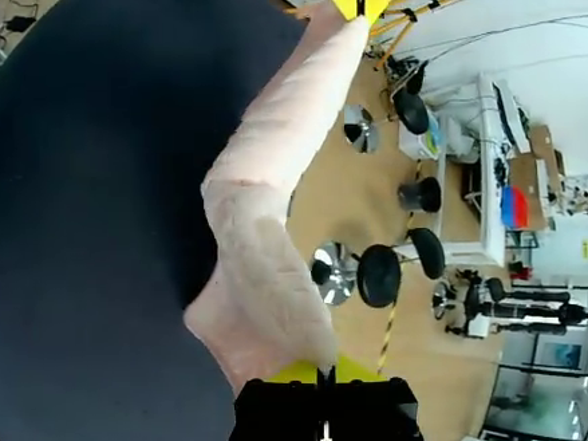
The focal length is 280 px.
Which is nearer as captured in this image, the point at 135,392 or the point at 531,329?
the point at 135,392

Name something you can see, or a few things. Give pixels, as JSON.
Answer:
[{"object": "towel", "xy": [263, 207]}]

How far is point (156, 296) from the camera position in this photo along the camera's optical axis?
39.2 cm

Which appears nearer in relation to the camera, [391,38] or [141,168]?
[141,168]

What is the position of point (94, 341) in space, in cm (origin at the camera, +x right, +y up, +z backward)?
(-31.5, -16.7, -32.4)

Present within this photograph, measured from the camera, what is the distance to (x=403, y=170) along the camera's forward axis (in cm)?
186.5

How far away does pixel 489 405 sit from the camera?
2.585 metres

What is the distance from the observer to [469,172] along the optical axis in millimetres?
2291

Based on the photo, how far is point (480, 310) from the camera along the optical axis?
6.095 feet

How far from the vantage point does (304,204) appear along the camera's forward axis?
4.557 ft

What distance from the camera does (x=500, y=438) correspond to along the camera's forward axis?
6.921 ft

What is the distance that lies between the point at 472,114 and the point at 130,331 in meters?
2.487

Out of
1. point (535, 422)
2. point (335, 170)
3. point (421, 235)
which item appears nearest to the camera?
point (421, 235)

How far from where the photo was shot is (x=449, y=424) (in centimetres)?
201.8

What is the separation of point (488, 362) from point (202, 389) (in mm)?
3656

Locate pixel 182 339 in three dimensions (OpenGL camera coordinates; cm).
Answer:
(-18.7, -18.5, -40.5)

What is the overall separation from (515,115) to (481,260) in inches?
37.36

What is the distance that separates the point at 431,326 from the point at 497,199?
1.169 meters
